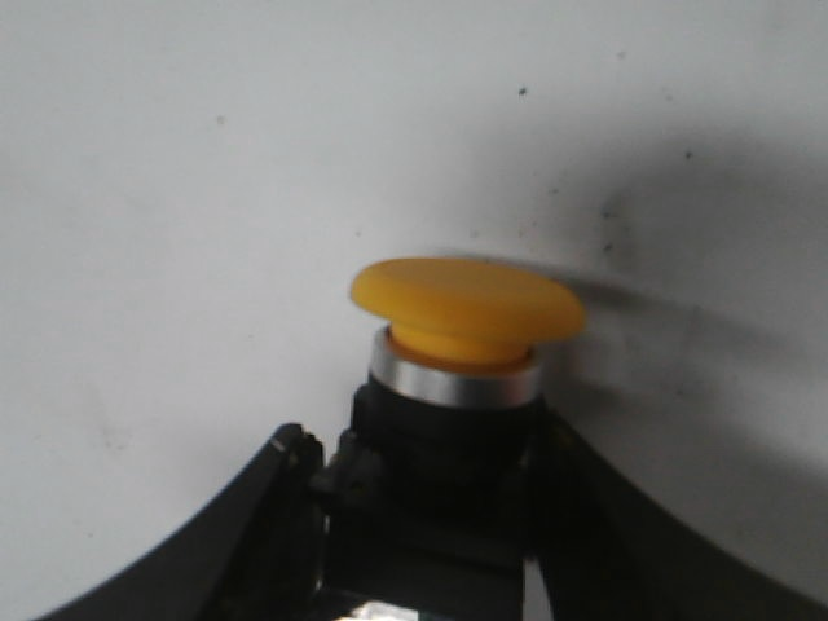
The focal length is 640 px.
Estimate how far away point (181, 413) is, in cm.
16.1
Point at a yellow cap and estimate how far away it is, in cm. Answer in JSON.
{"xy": [456, 311], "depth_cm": 9.3}
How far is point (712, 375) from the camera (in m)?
0.128
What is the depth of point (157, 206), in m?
0.156
